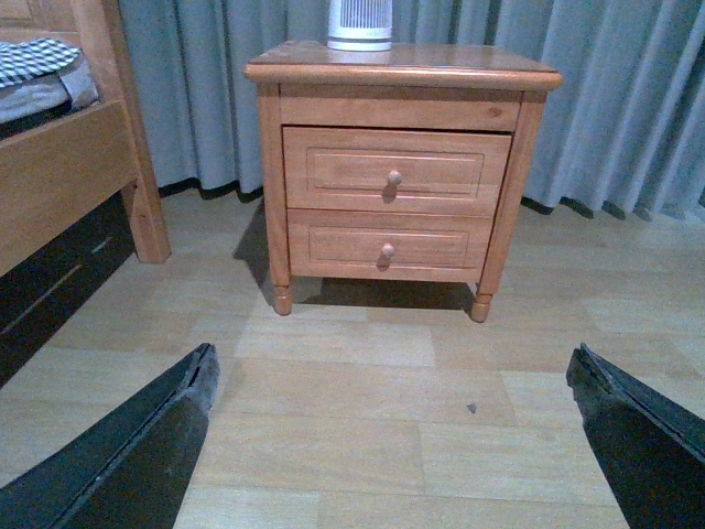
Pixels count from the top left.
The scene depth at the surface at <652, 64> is 42.7 inches.
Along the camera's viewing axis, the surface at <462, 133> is 27.5 inches out.
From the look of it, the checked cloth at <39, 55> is 27.9 inches from the camera.
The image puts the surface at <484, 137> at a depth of 27.5 inches.
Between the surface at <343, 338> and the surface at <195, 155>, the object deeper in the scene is the surface at <195, 155>.
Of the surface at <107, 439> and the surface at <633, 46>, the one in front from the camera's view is the surface at <107, 439>.
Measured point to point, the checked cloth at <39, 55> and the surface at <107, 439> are 34.6 inches apart.
